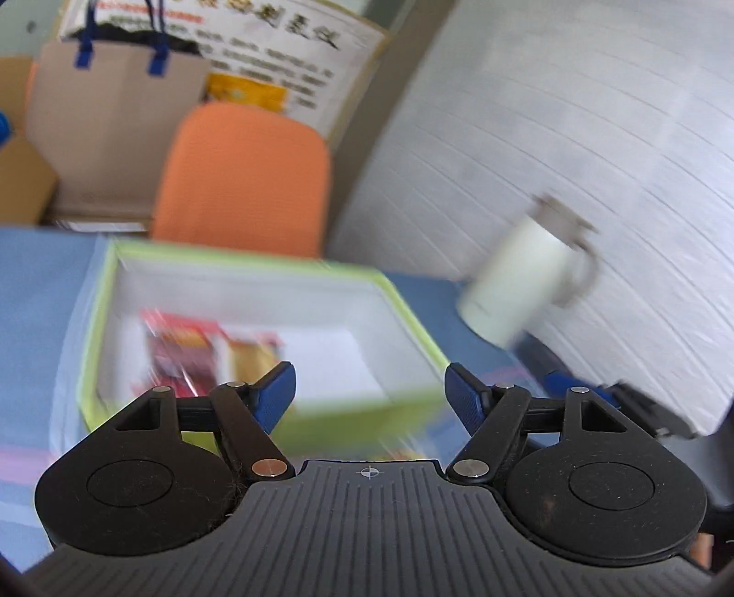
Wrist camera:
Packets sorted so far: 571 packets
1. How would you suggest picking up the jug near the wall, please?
By its handle, keeping it upright
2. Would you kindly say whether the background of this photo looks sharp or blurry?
Somewhat blurry
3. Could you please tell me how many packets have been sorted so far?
So far, 571 packets have been sorted.
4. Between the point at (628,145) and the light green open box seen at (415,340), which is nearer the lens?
the light green open box seen at (415,340)
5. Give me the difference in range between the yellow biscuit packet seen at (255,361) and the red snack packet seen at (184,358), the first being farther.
about 5.7 centimeters
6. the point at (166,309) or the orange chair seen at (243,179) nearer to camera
the point at (166,309)
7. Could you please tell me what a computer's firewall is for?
Blocking unwanted network traffic
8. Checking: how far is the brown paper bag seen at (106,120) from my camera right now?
about 47.5 centimeters
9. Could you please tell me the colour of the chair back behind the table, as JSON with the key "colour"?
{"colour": "orange"}
